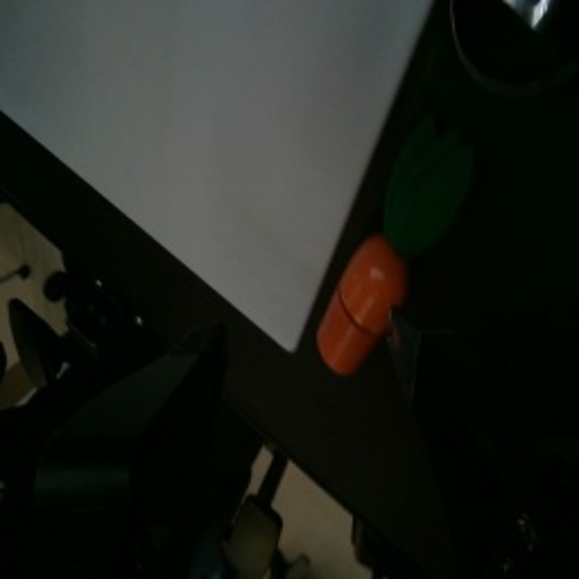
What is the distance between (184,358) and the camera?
10.9 centimetres

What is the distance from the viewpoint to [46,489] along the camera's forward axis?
70 mm

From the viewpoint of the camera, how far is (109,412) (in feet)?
0.269

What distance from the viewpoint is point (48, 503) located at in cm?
7.0

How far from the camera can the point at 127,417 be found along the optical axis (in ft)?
0.264

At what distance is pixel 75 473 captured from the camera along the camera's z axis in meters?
0.070

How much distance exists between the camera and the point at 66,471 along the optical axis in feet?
0.231

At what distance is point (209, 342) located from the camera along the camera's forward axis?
12.1 cm

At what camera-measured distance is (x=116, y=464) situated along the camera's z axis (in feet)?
0.231
